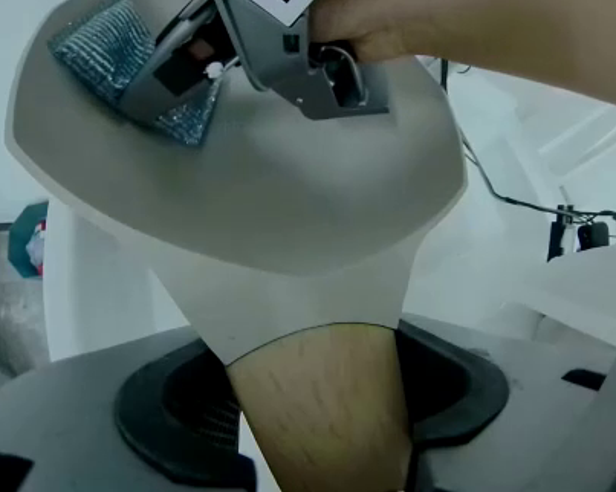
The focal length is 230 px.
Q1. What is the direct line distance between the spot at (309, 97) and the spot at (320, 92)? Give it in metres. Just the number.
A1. 0.008

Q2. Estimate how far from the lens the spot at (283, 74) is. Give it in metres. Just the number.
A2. 0.104

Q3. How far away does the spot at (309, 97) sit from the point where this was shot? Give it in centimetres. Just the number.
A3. 12.5

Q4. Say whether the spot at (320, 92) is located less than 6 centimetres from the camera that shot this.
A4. no

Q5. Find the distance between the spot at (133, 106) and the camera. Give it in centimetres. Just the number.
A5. 11.0

